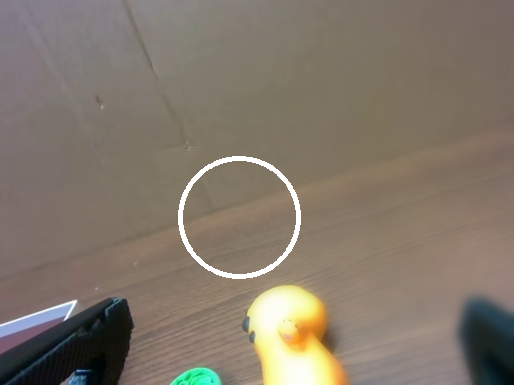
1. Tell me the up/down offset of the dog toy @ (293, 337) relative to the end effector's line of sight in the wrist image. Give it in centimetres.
12.1 down
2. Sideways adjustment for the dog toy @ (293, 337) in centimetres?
0.2 right
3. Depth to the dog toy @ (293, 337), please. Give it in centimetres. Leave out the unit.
24.0
